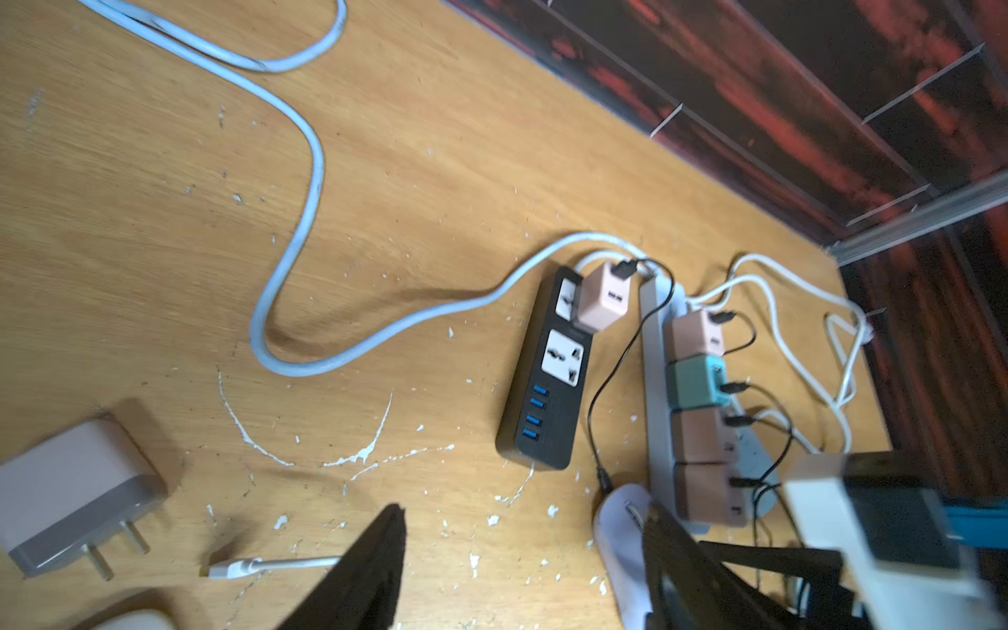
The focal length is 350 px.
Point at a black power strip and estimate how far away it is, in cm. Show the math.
Pixel: (537, 429)
Opposite edges: (529, 464), (574, 271)
Span in pixels = sqrt((574 - 529)**2 + (464 - 271)**2) = 198 px
True span ~ 15.6 cm
Distance = focal length * true span / span in pixels = 350 * 15.6 / 198 = 27.6 cm
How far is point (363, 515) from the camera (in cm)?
21.6
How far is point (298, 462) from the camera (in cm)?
20.9
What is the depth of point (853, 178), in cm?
57.1
